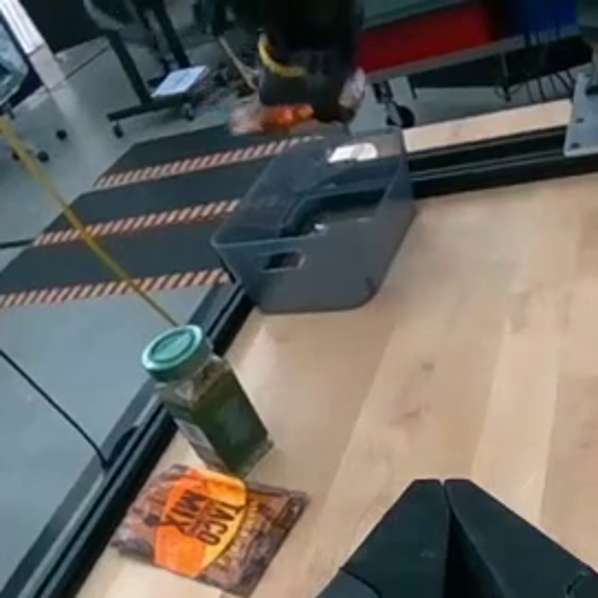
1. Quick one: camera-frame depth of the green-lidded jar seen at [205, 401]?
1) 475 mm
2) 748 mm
1) 475 mm
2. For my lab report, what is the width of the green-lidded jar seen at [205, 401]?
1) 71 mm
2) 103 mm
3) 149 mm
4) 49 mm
4) 49 mm
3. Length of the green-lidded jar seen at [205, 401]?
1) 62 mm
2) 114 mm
2) 114 mm
